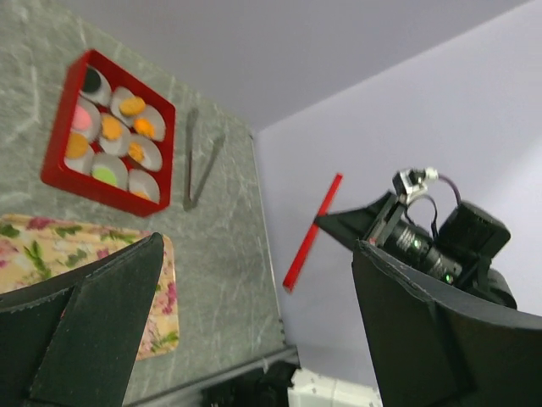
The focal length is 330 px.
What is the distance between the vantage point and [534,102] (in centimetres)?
76.8

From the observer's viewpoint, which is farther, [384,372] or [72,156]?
[72,156]

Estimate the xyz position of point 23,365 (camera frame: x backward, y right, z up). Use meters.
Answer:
(-0.066, -0.050, -0.032)

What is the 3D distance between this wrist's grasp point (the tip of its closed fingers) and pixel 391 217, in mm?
367

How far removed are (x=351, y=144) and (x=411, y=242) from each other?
574 mm

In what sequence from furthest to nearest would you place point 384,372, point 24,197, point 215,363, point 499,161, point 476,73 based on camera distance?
point 476,73 > point 499,161 > point 215,363 > point 24,197 > point 384,372

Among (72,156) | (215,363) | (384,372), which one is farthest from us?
(215,363)

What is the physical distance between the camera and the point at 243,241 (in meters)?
0.895

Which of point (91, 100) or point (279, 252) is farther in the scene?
point (279, 252)

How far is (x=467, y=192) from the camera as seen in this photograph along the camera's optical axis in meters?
0.803

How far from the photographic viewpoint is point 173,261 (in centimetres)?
65.1

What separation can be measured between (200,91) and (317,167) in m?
0.407

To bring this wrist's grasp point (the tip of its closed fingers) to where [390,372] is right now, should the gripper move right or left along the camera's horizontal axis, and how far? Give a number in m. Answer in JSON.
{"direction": "right", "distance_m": 0.043}

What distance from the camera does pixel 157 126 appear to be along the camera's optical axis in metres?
0.705

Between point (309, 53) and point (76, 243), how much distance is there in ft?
2.285

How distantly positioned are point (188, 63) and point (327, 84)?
0.408 m

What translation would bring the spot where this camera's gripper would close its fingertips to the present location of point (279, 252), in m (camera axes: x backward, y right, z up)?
(-0.887, 0.037, -0.128)

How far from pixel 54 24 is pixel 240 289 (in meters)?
0.664

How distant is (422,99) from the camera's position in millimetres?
893

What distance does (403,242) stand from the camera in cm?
45.7

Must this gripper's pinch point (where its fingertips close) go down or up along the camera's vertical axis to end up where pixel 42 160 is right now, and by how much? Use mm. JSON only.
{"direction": "up", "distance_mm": 87}

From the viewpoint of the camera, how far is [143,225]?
63.1 centimetres

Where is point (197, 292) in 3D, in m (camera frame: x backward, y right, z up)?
(-0.697, -0.152, -0.182)

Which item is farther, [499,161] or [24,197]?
[499,161]

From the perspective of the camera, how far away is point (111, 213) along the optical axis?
578 mm

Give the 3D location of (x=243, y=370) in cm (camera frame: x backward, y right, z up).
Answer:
(-74.1, -5.9, -36.9)

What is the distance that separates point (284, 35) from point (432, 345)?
0.832 m
